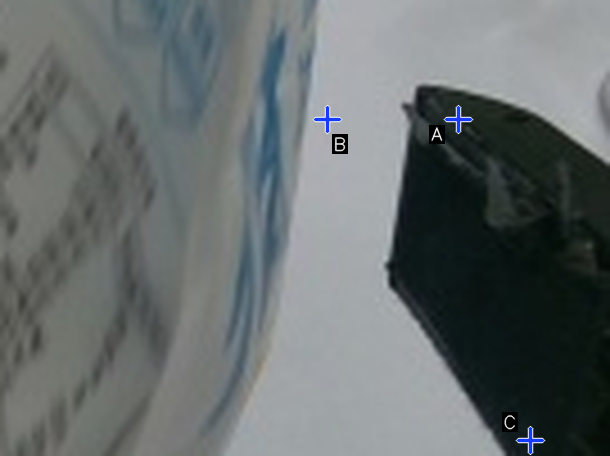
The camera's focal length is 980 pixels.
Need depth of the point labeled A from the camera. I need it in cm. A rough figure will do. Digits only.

11

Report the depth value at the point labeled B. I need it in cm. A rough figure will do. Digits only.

29

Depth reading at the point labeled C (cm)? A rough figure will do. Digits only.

10

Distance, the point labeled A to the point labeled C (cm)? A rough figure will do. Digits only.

3

